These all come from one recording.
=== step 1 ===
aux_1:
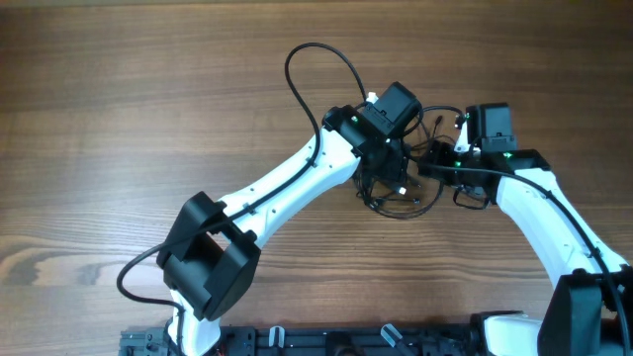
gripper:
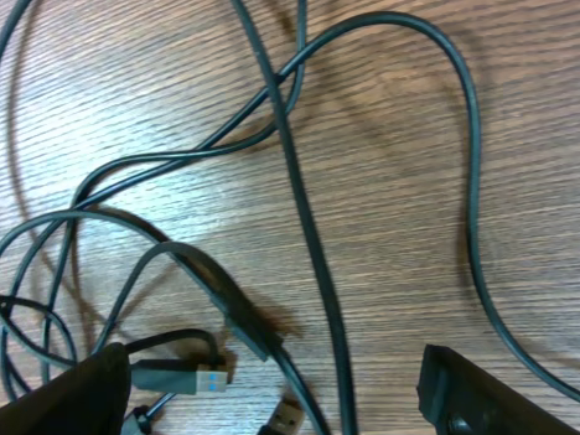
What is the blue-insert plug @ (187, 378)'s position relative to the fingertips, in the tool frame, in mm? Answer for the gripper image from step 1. left: 39, down: 60 and forward: 53
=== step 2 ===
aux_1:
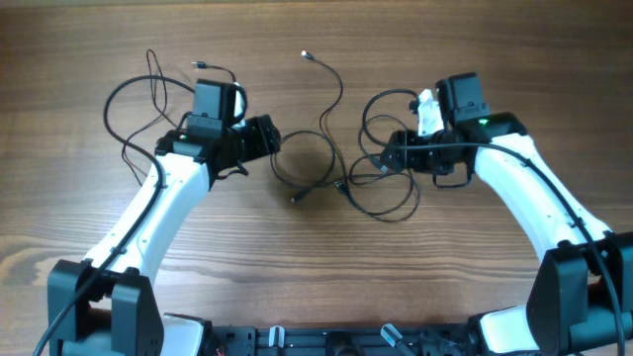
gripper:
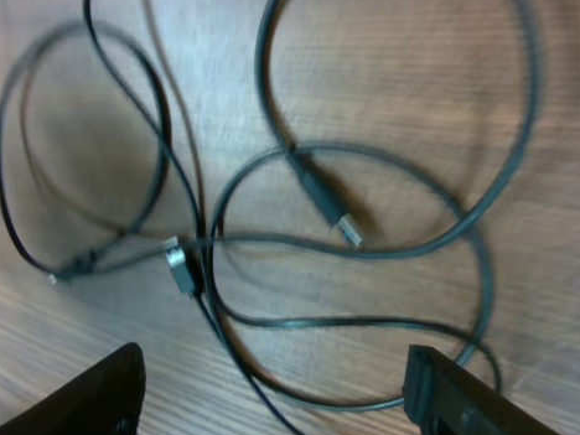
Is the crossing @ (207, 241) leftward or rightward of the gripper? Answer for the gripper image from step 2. left
